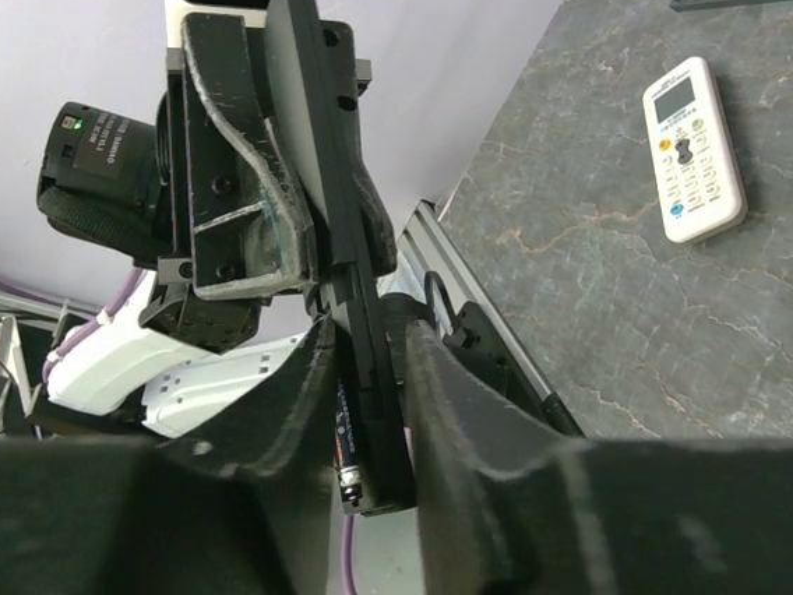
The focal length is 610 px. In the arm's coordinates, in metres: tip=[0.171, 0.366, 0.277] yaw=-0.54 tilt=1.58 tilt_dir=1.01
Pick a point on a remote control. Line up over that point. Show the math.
Remote control: at (700, 183)
Where the gripper would land: (372, 330)
Offset right in the picture ≈ -0.006 m (measured in the arm's xy plane; from this camera angle, the point appears right of the landing spot)
Offset up in the picture ≈ 0.195 m
Picture right, in the arm's axes = (cos(yaw), sin(yaw)) = (cos(-0.54), sin(-0.54)) = (0.858, -0.514)
Picture up, in the arm's axes = (-sin(yaw), cos(yaw)) = (0.514, 0.858)
Move = offset right × picture right + offset up × picture up = -0.006 × (0.858, -0.514) + 0.195 × (0.514, 0.858) = (0.095, 0.170) m
New position = tip + move = (0.171, 0.366) + (0.095, 0.170) = (0.266, 0.536) m
Distance to move = √(0.095² + 0.170²) = 0.195 m
Lined up to begin with (within 0.02 m)? 0.195 ≥ 0.02, so no
